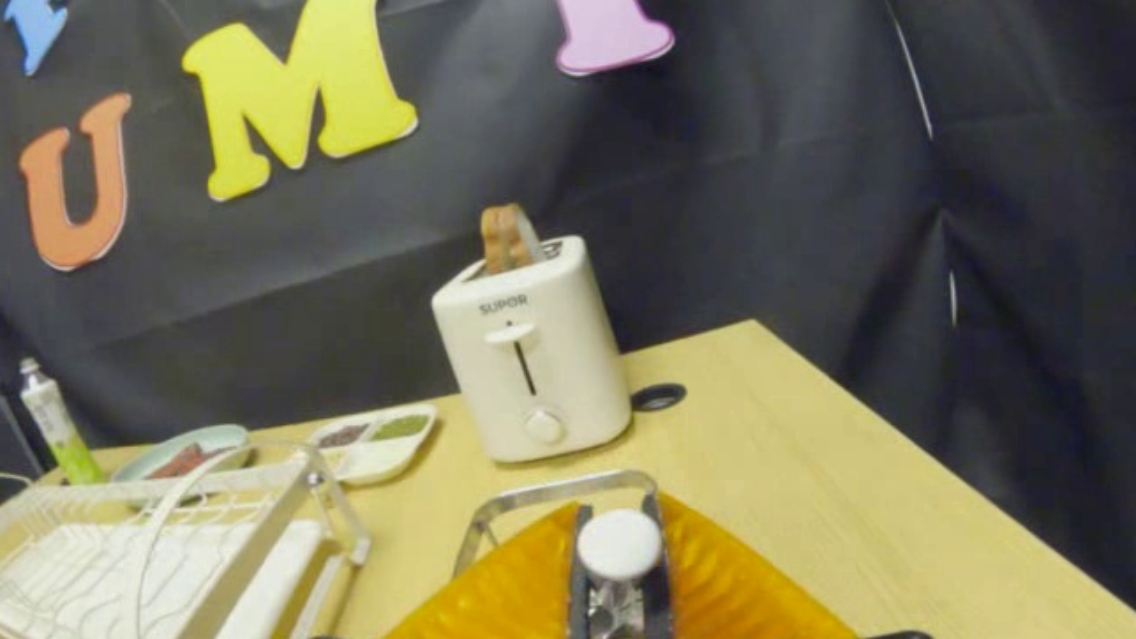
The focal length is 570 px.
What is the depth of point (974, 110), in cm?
60.1
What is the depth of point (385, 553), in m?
0.311
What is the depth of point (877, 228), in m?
0.740
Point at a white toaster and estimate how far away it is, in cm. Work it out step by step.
Location: (533, 348)
Opposite edges: (454, 372), (609, 324)
Apparent size = sqrt((609 - 454)^2 + (372 - 324)^2) = 162 px
Real size ≈ 12.2 cm
Depth = focal length * real size / apparent size = 570 * 12.2 / 162 = 42.9 cm
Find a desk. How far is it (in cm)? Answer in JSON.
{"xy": [886, 516], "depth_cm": 25.2}
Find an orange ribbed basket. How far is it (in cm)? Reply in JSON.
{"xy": [736, 595], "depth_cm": 9.5}
